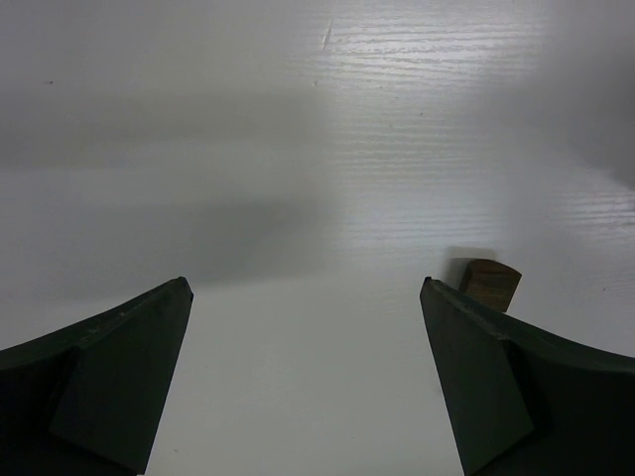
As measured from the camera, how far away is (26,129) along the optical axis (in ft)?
0.577

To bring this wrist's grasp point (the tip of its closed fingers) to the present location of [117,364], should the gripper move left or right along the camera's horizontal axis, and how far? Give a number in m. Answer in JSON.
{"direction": "left", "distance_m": 0.044}

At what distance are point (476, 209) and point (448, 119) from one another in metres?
0.059

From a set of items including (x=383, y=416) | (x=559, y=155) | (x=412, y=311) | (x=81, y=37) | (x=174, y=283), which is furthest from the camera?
(x=383, y=416)

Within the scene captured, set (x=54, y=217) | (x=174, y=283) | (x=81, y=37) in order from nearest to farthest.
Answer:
(x=174, y=283)
(x=81, y=37)
(x=54, y=217)

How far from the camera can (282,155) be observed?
19.9cm

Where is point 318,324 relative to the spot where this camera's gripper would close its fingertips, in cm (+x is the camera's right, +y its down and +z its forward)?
(0.5, 3.7, 10.3)

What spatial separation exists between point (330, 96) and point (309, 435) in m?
0.249

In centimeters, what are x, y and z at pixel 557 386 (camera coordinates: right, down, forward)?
(3.9, 2.4, 6.4)

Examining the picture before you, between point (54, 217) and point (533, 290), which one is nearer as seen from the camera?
point (54, 217)

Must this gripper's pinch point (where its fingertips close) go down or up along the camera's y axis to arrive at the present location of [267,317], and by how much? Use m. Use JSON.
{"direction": "down", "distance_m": 0.031}

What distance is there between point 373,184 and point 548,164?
10.5 centimetres

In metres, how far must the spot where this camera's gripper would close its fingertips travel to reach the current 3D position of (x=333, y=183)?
0.079

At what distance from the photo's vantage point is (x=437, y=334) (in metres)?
0.129

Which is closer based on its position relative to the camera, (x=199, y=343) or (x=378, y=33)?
(x=378, y=33)

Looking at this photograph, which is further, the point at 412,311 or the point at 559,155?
the point at 412,311

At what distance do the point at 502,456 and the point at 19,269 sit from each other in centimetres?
23.7

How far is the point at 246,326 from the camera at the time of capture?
245mm

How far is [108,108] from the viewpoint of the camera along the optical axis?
17.7cm

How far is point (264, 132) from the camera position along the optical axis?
0.632ft

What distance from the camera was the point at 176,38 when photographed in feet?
0.554

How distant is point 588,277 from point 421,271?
12.6cm

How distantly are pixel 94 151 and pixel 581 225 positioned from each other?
0.285 metres

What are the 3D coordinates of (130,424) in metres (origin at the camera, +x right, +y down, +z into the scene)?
(-0.051, 0.049, 0.102)

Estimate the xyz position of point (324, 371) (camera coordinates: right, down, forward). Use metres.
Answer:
(0.003, 0.093, 0.272)

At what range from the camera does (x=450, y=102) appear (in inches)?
7.86

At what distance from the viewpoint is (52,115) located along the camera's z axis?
0.175 m
